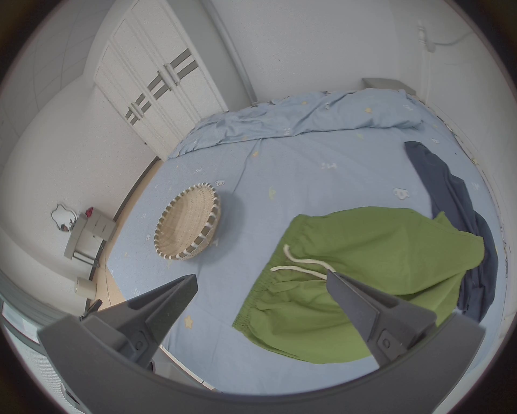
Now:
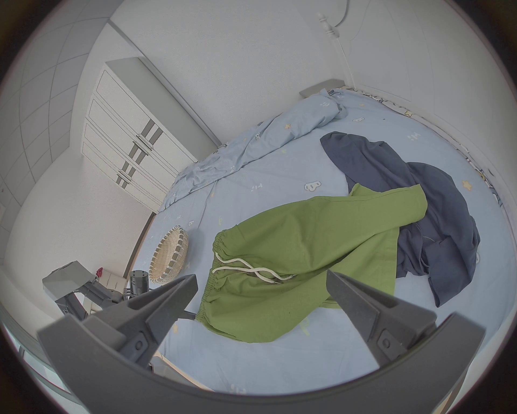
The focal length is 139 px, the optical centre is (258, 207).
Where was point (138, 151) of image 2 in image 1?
[160, 84]
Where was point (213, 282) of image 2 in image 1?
[268, 282]
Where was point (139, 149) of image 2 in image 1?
[162, 82]
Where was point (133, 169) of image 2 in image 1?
[149, 104]
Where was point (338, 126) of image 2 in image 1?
[419, 137]
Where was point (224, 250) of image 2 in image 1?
[306, 246]
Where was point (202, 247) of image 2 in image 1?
[240, 221]
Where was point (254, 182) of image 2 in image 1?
[323, 158]
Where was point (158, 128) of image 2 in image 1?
[194, 61]
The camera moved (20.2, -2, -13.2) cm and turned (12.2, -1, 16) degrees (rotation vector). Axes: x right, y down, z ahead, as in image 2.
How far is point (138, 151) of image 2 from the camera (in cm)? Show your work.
Same point in image 1: (160, 84)
Lens distortion: too large to triangulate
Estimated depth ≈ 122.6 cm
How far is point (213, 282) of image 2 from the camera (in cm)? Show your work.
Same point in image 1: (268, 282)
Lens distortion: too large to triangulate
Estimated depth ≈ 36.0 cm
